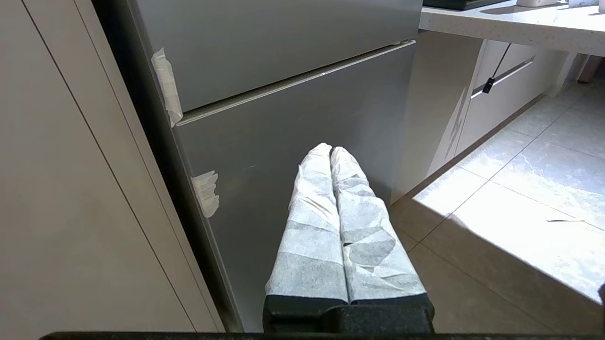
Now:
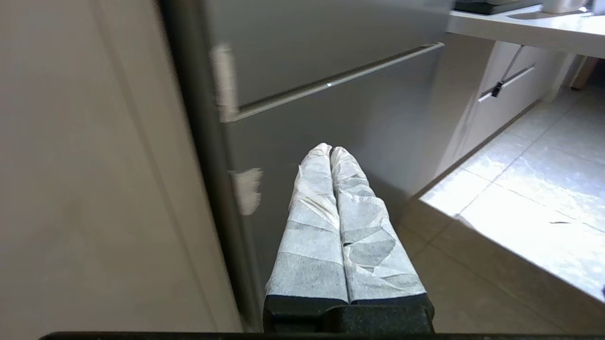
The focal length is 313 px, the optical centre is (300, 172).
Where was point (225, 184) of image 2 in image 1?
[184, 187]
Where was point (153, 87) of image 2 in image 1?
[102, 94]
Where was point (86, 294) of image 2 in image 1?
[51, 295]
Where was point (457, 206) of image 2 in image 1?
[451, 205]
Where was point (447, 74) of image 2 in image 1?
[430, 71]
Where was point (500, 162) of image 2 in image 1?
[499, 159]
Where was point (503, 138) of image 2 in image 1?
[503, 135]
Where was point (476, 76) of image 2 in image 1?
[467, 72]
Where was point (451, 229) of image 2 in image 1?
[443, 229]
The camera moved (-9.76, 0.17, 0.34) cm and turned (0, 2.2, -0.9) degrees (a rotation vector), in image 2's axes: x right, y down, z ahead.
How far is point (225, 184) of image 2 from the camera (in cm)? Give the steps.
Same point in image 1: (184, 187)
Lens distortion: small
Corrected for the turn = (184, 187) rotated by (0, -2.2, 0.9) degrees = (170, 185)
Disparity in x = 170 - 225 = -55 px
Pixels from centre = 170 - 300 = -130 px
Depth = (focal length * move right - pixels from centre * move ahead) / disparity = (313 * (-9.76) - (-130) * 0.34) / (-55) = (-3054.88 - (-44.2)) / (-55) = -3010.68 / (-55) = 54.7 cm
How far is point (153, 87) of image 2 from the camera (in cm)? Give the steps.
Same point in image 1: (102, 94)
Lens distortion: small
Corrected for the turn = (102, 94) rotated by (0, -2.2, 0.9) degrees = (86, 89)
Disparity in x = 86 - 153 = -67 px
Pixels from centre = 86 - 300 = -214 px
Depth = (focal length * move right - pixels from centre * move ahead) / disparity = (313 * (-9.76) - (-214) * 0.34) / (-67) = (-3054.88 - (-72.76)) / (-67) = -2982.12 / (-67) = 44.5 cm
